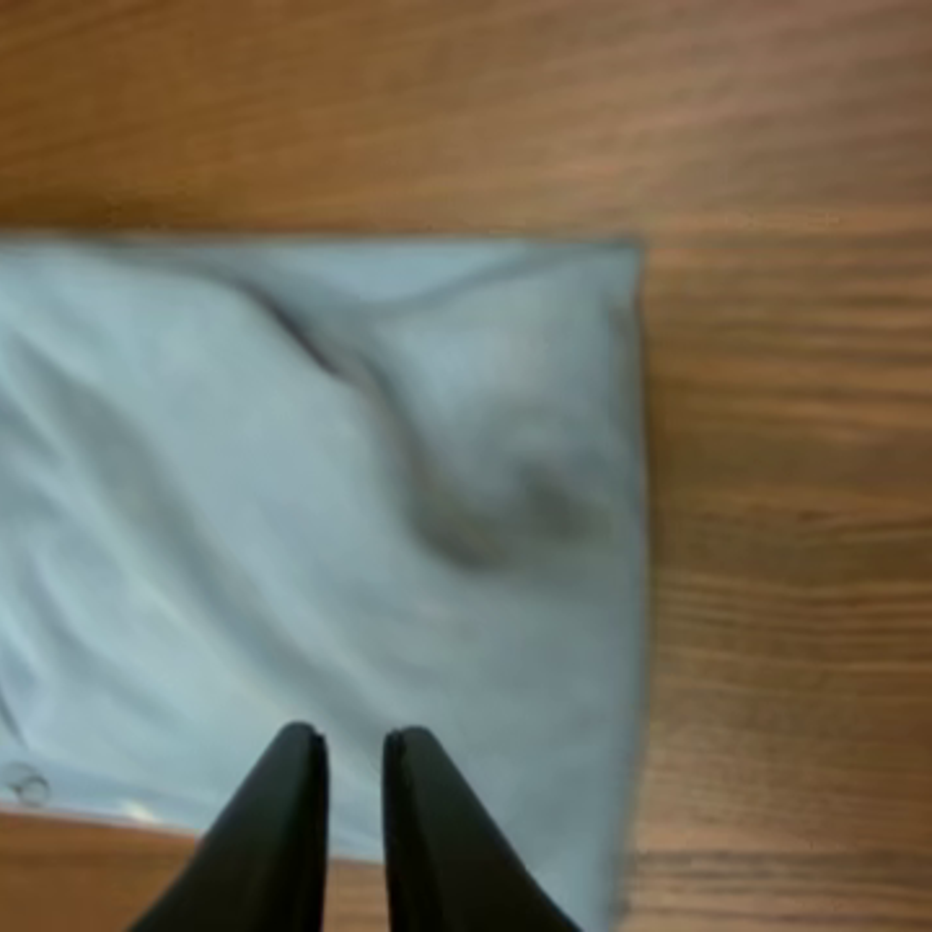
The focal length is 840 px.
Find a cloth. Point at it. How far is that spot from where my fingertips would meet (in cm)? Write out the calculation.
Where the fingertips would meet: at (350, 771), depth ≈ 9.5 cm
Cloth: at (24, 508), depth ≈ 26.6 cm
Ahead = object depth - fingertip depth = 26.6 - 9.5 = 17.1 cm
Right of the fingertips ≈ -10.4 cm
Down from the fingertips ≈ -2.0 cm
Distance = √(ahead² + right² + down²) = √(17.1² + (-10.4)² + (-2.0)²) = 20.1 cm
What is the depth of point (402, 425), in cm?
23.0
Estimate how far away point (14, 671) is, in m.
0.276
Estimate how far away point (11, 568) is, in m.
0.270
